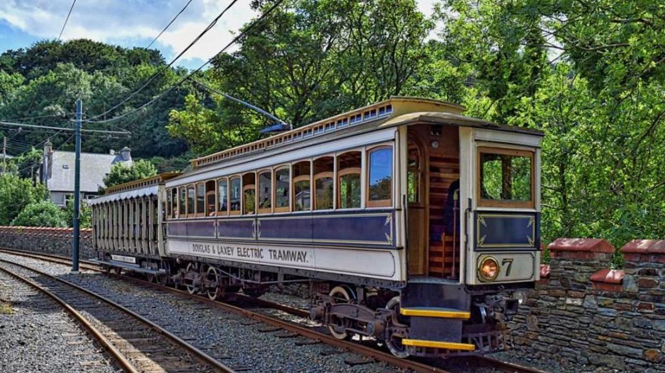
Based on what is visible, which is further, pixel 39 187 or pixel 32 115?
pixel 32 115

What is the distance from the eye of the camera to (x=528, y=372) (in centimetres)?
740

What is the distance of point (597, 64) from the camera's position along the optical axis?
426 inches

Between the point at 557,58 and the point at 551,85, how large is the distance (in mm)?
2746

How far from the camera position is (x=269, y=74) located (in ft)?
78.2

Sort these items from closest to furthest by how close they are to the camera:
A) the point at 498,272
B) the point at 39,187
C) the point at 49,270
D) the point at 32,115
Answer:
the point at 498,272 → the point at 49,270 → the point at 39,187 → the point at 32,115

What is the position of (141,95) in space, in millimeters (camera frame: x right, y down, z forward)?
(-22248, -10688, 74812)

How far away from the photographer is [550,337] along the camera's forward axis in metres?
8.49

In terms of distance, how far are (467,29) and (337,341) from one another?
902 centimetres

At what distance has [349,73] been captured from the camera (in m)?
22.2

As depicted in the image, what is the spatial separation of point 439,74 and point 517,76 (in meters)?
6.54

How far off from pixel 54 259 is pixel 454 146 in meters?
23.6

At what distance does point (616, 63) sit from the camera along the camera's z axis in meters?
9.46

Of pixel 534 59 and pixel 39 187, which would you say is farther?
pixel 39 187

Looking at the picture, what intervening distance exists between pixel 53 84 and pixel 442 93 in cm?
6870

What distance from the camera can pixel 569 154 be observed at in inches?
489

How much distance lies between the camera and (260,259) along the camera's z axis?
11281mm

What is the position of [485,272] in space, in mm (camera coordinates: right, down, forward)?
(1829, 1025, 7664)

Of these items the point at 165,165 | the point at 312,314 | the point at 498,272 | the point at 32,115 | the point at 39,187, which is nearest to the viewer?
the point at 498,272

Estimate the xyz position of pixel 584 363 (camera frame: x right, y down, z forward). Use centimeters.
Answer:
(313, 220, 795)

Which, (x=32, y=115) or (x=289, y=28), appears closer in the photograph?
(x=289, y=28)

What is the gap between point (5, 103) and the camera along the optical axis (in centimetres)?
7762

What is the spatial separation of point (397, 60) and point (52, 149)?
2202 inches
